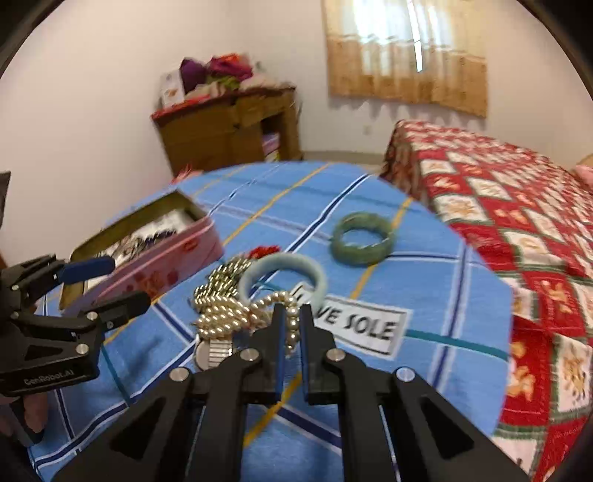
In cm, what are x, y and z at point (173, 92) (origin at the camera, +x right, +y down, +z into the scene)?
(-70.4, -96.9, 98.7)

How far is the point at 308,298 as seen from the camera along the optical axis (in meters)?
0.179

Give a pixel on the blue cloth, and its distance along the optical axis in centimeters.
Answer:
(426, 259), 16.7 centimeters

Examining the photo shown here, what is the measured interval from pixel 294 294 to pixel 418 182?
448 millimetres

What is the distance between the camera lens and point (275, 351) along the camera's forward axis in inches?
3.23

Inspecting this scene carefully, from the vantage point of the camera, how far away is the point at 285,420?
103 mm

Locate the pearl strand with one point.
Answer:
(230, 311)

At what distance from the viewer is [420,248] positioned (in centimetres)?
18.3

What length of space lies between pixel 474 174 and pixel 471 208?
0.587 ft

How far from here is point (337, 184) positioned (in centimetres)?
30.8

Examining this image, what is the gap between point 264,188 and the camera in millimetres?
335

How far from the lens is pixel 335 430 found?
9.2cm

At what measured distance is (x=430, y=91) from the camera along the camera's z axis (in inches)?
49.27

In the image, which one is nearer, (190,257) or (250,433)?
(250,433)

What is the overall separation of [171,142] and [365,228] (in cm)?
146.0

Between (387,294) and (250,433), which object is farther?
(387,294)

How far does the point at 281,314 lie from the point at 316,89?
2.219 m

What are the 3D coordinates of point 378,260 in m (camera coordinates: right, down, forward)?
(0.077, 0.006, 0.189)

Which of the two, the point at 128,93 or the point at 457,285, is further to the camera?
the point at 128,93
